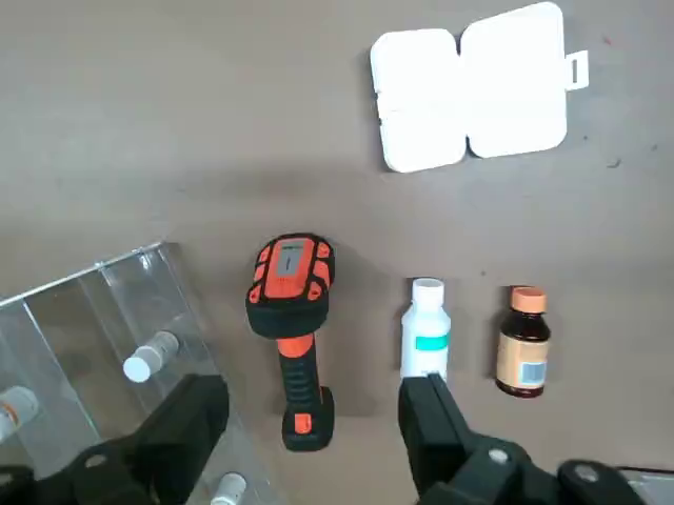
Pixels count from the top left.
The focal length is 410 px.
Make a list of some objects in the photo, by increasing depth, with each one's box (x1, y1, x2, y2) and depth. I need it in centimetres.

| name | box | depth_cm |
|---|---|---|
| orange black handheld scanner | [246, 234, 335, 451] | 31.9 |
| brown glass bottle | [496, 286, 551, 398] | 37.0 |
| white plastic bottle | [400, 278, 451, 382] | 37.3 |
| white plastic bottle | [123, 330, 180, 383] | 39.5 |
| clear plastic tray | [0, 243, 285, 505] | 45.1 |

